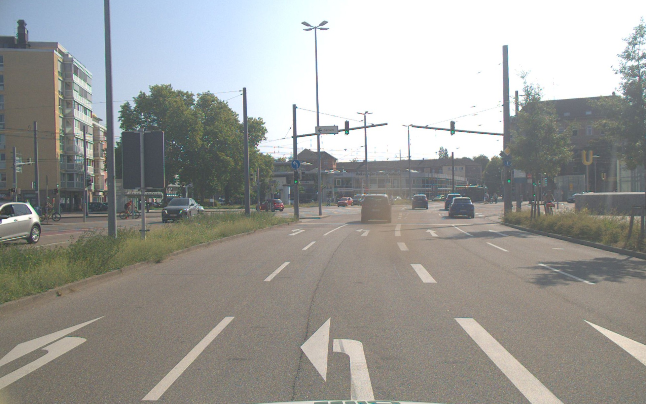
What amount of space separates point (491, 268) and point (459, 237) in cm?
921

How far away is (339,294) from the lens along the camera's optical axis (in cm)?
871

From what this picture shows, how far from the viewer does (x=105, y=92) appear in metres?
13.4

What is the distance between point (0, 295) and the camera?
7381 mm

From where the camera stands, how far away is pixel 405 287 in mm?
9540

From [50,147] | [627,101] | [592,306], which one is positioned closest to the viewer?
[592,306]

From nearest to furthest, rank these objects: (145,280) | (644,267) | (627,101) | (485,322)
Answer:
(485,322) < (145,280) < (644,267) < (627,101)

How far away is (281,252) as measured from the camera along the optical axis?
15.3m

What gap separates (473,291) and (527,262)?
4.68 m

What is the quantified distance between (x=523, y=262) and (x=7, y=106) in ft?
277

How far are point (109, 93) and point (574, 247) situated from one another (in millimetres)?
14143

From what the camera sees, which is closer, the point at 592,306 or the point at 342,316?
the point at 342,316

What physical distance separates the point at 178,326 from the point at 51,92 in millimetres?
84751

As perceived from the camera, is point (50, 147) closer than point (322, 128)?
No

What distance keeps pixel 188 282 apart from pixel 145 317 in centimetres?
283

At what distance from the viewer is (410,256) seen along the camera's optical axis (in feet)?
47.8

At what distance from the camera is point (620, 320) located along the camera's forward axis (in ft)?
23.0

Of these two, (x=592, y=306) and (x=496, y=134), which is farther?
(x=496, y=134)

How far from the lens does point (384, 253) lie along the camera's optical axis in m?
15.2

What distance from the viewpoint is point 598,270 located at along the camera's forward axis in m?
11.8

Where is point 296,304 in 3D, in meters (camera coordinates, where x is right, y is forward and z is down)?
(-0.46, 7.98, 1.48)

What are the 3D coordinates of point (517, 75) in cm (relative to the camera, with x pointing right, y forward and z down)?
(957, 2747, -593)

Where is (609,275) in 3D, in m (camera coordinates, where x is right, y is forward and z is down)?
(5.77, 11.14, 1.49)
